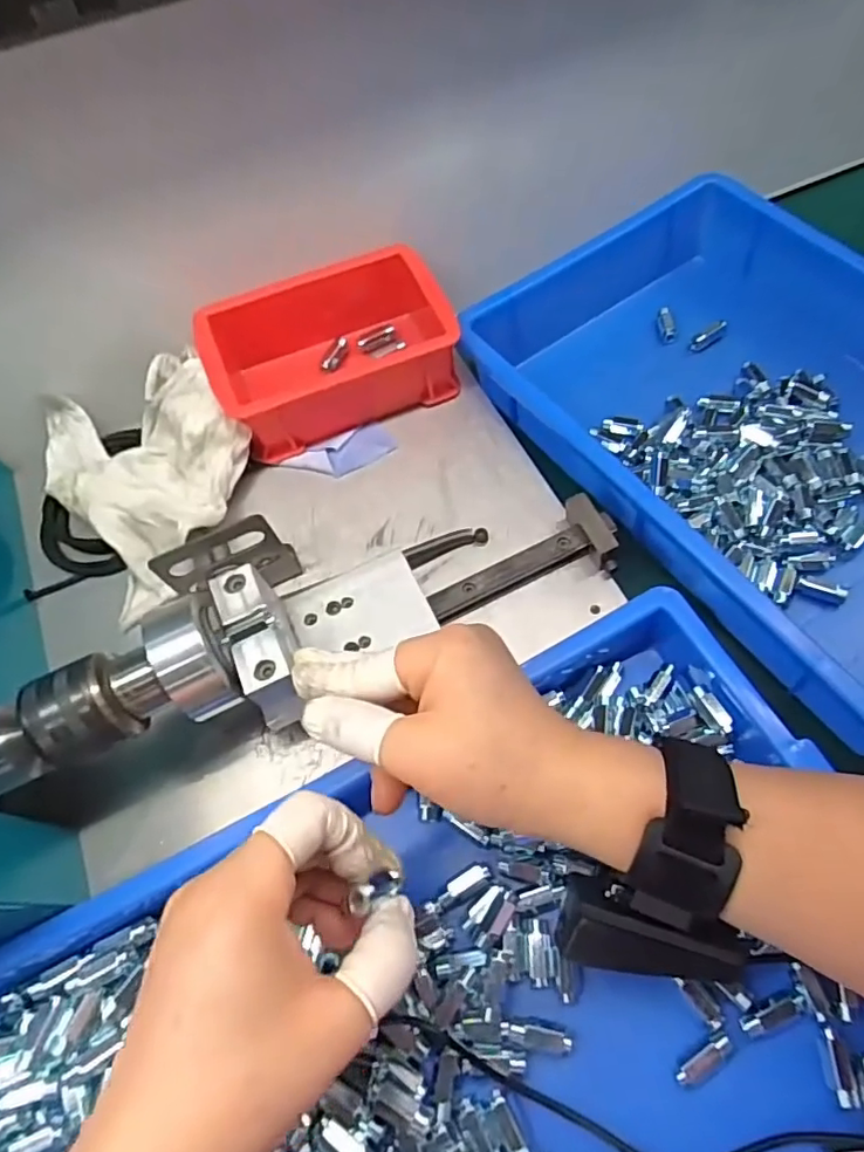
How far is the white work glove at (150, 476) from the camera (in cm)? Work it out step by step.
Edges: (49, 397), (163, 602)
Real size ≈ 14.4 cm
Apparent size = √((163 − 49)² + (602 − 397)²) = 235 px
Focal length ≈ 650 px
Distance = focal length × real size / apparent size = 650 × 14.4 / 235 = 39.8 cm
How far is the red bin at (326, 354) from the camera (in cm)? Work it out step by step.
Edges: (215, 395), (452, 307)
Real size ≈ 16.6 cm
Apparent size = √((452 − 215)² + (395 − 307)²) = 253 px
Distance = focal length × real size / apparent size = 650 × 16.6 / 253 = 42.6 cm
